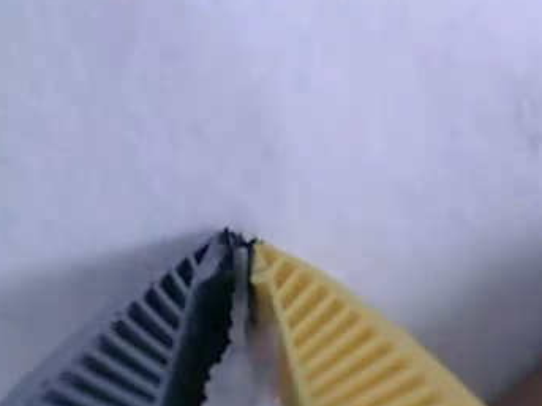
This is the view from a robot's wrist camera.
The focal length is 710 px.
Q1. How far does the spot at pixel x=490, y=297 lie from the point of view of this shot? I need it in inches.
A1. 6.0

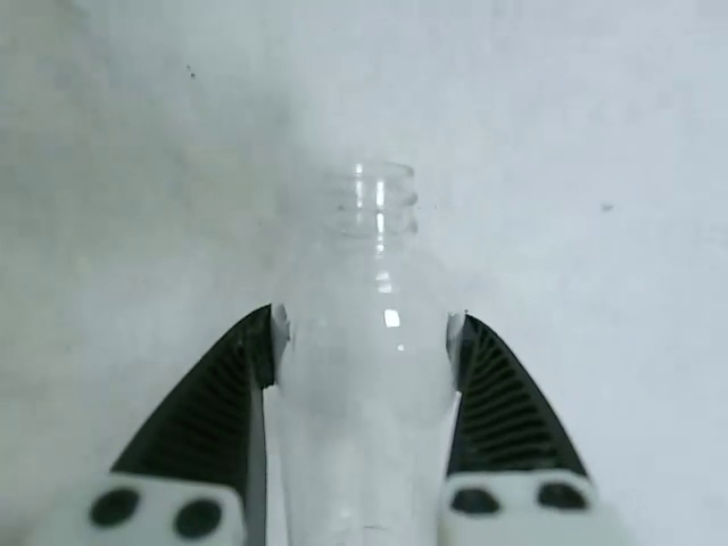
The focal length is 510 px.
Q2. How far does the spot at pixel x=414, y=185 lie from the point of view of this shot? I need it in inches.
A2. 6.0

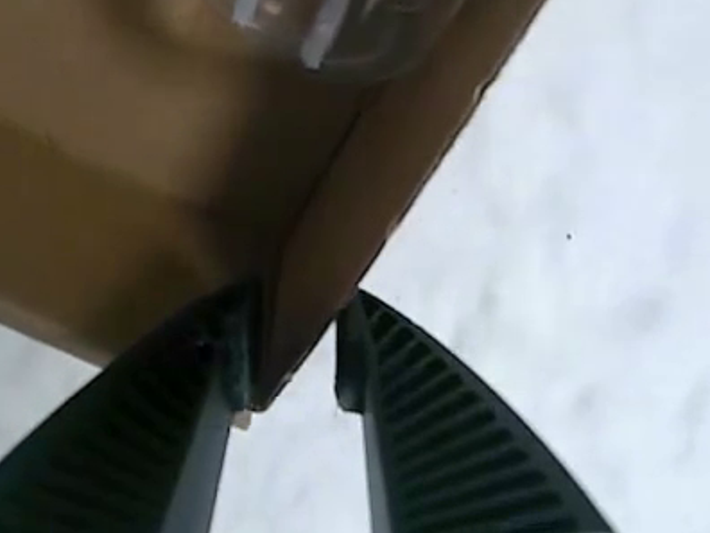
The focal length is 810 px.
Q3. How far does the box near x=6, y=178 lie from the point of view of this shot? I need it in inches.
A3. 6.0

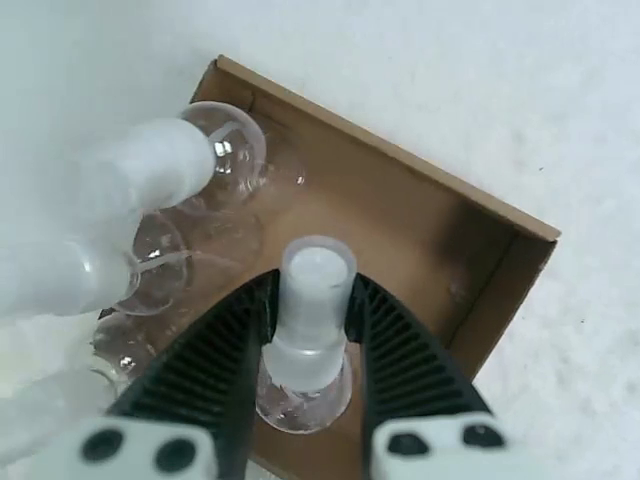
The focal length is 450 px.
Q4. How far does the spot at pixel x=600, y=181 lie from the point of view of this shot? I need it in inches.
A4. 8.6

